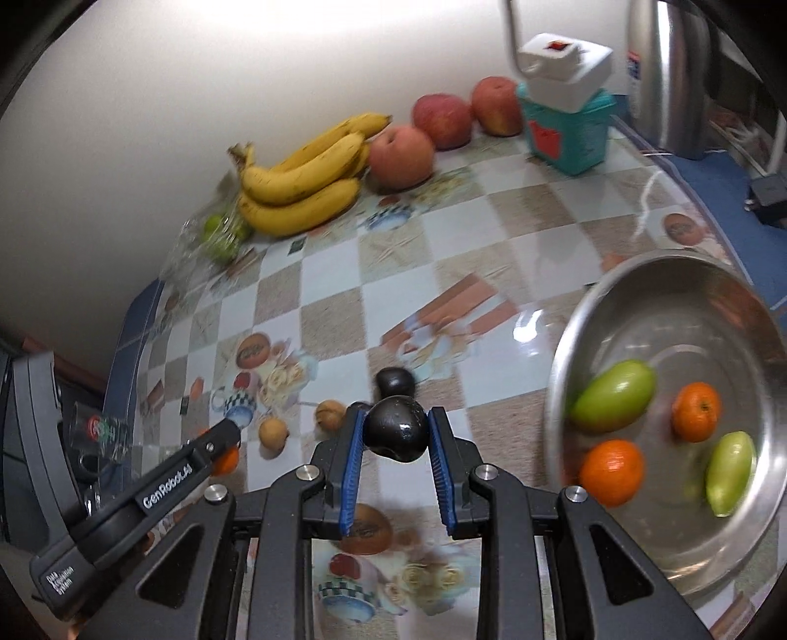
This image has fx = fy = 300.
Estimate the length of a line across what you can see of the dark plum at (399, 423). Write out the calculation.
Physical size ≈ 2.6 cm
Edges: (388, 458), (408, 396)
Size in the image = √((408 - 388)² + (458 - 396)²) = 65 px
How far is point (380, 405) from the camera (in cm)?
11.7
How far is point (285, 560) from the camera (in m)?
0.05
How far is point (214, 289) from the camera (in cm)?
37.1
